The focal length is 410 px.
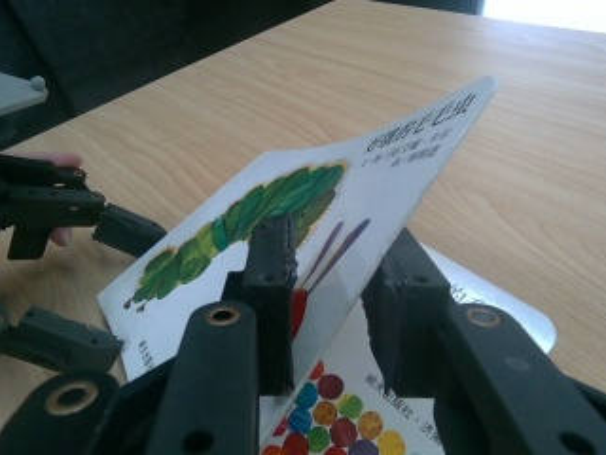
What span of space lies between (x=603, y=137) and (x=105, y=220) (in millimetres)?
320

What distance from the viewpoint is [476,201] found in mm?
249

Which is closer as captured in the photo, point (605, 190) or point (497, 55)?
point (605, 190)

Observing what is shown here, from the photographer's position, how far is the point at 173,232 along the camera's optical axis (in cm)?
24.7

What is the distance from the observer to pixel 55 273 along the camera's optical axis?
0.262m

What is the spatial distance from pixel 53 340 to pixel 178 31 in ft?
3.839

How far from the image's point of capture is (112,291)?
233 millimetres

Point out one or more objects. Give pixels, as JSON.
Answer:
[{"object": "dotted page", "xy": [338, 397]}]

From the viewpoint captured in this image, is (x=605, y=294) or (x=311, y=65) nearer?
(x=605, y=294)

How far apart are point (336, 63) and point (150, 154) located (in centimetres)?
21.3

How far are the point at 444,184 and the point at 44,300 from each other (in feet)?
0.850

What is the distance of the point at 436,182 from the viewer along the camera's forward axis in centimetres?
26.7

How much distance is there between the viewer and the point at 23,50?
91.7cm

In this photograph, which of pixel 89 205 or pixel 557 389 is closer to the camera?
pixel 557 389

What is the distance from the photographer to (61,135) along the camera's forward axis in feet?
1.347

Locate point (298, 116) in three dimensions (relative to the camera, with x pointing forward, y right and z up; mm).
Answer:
(360, -4, 97)

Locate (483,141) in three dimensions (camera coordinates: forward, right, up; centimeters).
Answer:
(29.2, 12.7, 6.1)

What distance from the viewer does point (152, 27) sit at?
1087 millimetres
